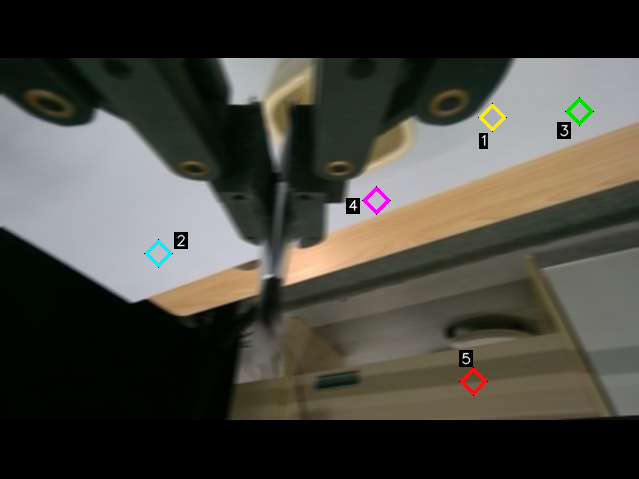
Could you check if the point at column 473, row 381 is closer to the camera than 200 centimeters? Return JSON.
{"estimate": true}

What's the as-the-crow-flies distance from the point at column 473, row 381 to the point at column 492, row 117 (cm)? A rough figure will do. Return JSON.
{"estimate_cm": 114}

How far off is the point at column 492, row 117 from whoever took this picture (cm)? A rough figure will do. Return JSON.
{"estimate_cm": 30}

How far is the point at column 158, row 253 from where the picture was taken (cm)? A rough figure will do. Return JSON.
{"estimate_cm": 48}

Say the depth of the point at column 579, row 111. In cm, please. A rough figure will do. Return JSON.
{"estimate_cm": 29}

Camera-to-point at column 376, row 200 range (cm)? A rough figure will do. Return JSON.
{"estimate_cm": 38}

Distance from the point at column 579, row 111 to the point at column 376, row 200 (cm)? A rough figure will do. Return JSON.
{"estimate_cm": 20}

